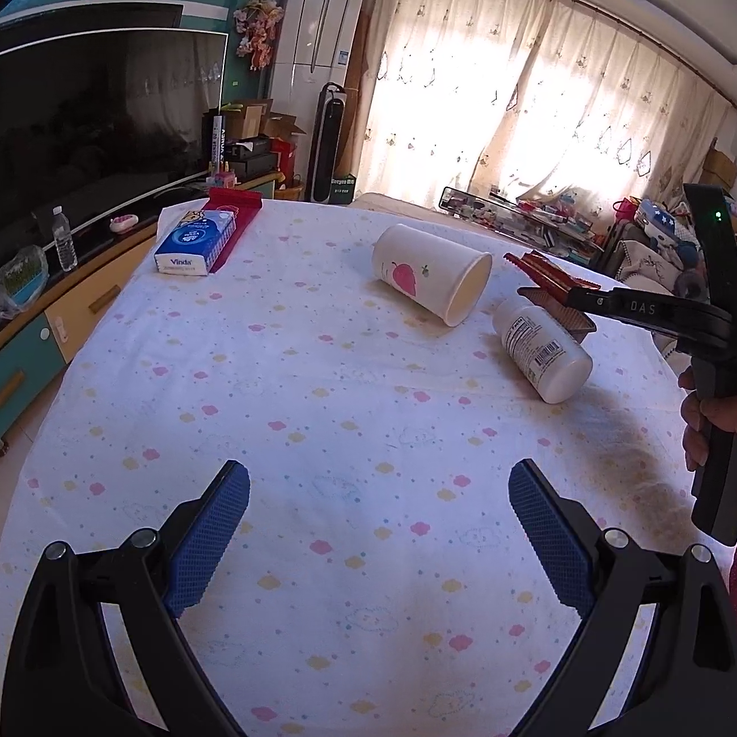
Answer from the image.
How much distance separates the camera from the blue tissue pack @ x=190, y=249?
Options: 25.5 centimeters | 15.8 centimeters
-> 25.5 centimeters
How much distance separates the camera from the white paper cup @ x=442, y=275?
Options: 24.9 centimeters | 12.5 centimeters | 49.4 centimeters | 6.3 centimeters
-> 24.9 centimeters
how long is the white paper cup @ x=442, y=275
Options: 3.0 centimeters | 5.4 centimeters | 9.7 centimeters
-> 9.7 centimeters
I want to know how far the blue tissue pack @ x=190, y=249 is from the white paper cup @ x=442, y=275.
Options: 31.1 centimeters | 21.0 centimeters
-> 21.0 centimeters
